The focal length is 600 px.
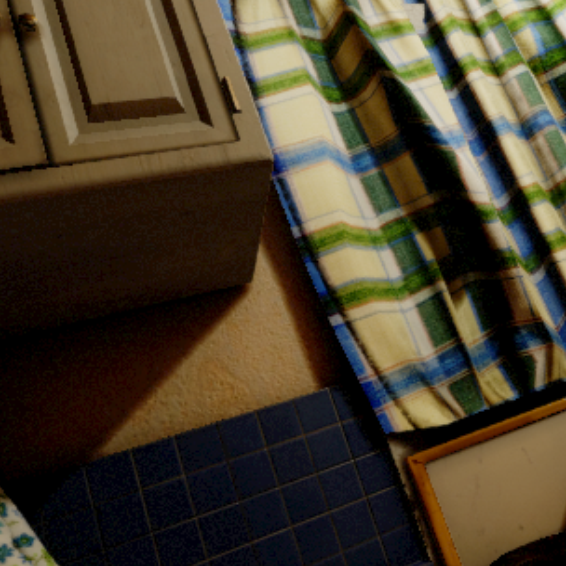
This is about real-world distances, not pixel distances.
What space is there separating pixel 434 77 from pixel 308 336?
2.56 feet

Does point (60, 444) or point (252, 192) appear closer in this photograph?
point (252, 192)

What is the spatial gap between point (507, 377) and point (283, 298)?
0.55 m

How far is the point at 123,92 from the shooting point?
3.17 feet

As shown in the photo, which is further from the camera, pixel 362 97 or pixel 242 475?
pixel 362 97

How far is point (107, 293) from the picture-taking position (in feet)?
4.02

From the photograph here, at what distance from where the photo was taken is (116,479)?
1193 mm

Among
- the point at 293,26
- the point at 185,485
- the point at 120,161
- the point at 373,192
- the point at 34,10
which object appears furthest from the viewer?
the point at 293,26

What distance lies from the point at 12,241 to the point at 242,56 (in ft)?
2.74

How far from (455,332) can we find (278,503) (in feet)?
1.79

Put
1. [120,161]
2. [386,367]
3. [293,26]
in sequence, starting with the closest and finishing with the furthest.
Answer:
[120,161], [386,367], [293,26]

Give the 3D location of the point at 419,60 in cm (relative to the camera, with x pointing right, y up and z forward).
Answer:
(38, 60, 161)

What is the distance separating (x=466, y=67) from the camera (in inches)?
65.3

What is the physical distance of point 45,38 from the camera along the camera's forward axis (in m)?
0.99

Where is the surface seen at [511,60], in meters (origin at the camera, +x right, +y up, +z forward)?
(0.67, 0.65, 1.69)

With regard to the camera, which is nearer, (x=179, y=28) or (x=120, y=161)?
(x=120, y=161)

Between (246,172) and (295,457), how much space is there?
0.61 m

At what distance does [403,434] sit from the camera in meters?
1.27

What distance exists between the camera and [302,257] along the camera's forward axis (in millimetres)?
1381

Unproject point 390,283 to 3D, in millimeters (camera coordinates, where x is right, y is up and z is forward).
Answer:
(263, -4, 1408)

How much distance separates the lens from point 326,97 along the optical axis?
1609 millimetres

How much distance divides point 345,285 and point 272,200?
309 millimetres

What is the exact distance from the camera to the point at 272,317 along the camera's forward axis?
1.39m
